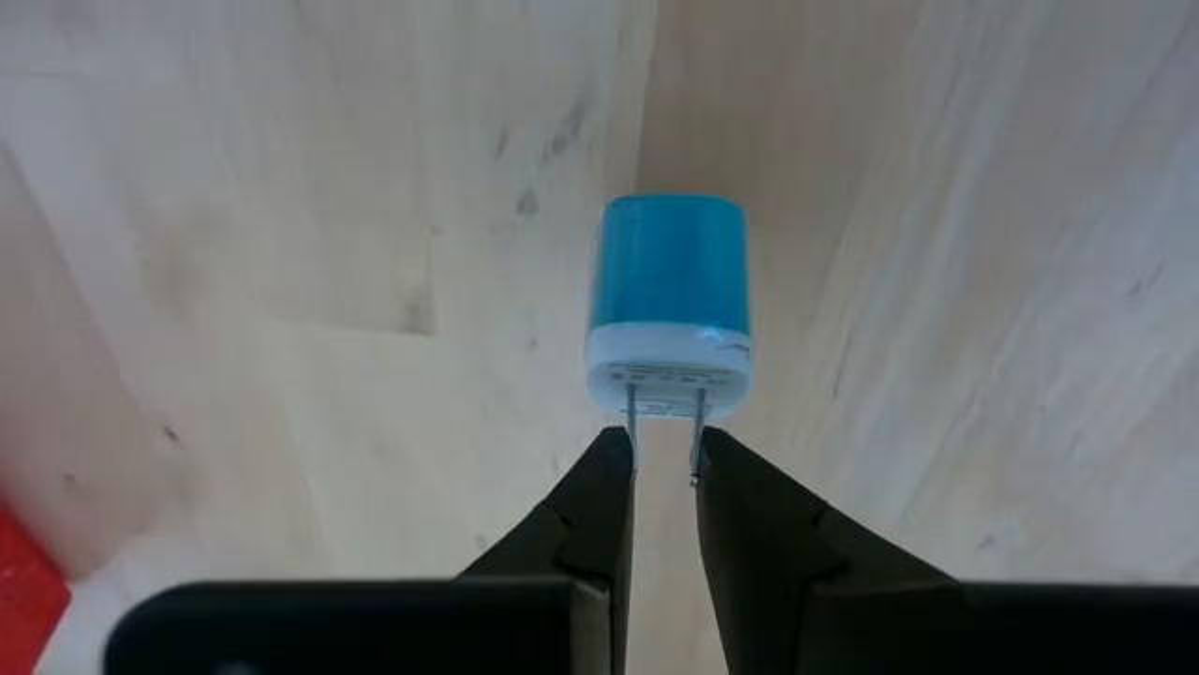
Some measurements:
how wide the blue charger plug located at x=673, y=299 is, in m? ~0.028 m
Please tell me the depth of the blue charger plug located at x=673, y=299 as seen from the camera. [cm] ~10.4 cm
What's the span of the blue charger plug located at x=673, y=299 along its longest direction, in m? ~0.041 m
